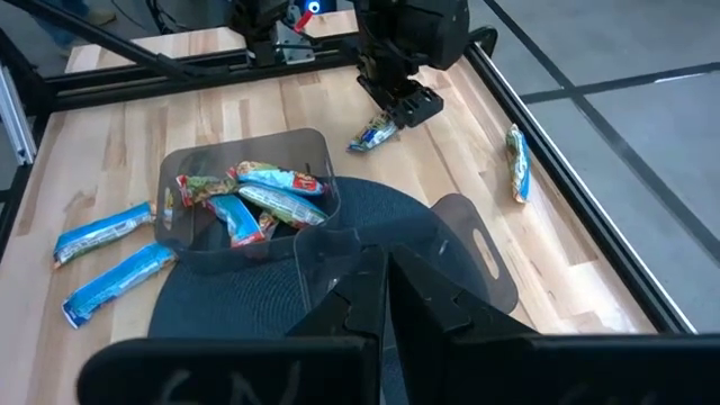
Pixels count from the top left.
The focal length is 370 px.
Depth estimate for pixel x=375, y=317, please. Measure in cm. 6.4 cm.
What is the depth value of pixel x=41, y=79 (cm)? 57.0 cm.
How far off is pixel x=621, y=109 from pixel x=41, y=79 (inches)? 89.1 in.
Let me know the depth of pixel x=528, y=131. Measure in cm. 55.6 cm.
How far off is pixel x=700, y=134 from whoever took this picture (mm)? 1756 mm.
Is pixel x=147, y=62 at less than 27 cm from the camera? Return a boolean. False
